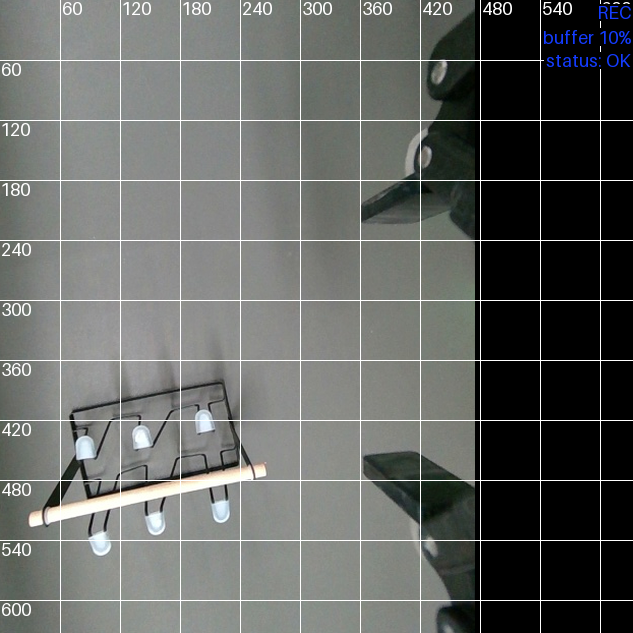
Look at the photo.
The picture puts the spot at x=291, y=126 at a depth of 607 millimeters.
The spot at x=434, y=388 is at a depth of 661 millimeters.
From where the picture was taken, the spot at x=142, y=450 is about 593 millimeters away.
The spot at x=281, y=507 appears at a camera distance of 628 millimeters.
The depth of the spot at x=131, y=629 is 600 millimeters.
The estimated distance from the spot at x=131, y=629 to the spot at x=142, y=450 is 275 millimeters.
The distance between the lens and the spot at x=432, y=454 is 665 millimeters.
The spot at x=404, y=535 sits 662 millimeters from the camera.
